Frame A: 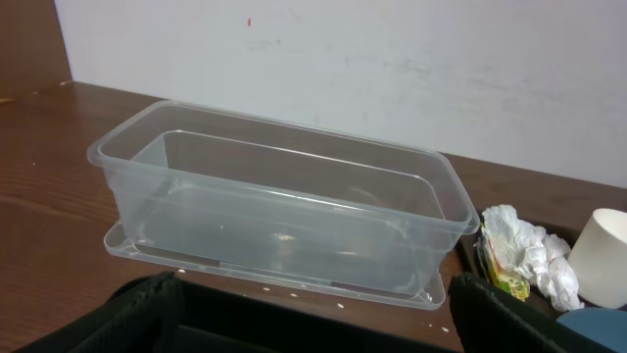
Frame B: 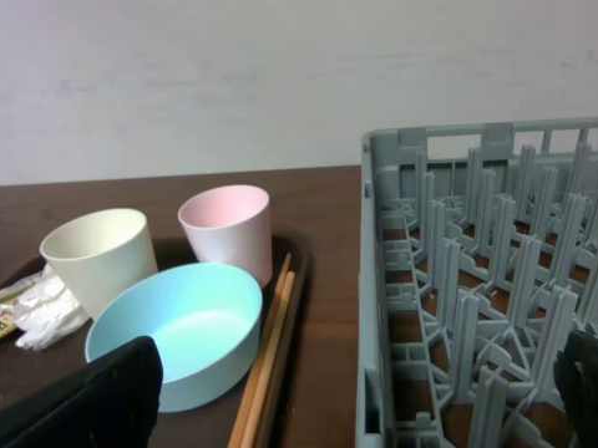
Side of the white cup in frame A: right.
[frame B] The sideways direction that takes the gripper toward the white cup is left.
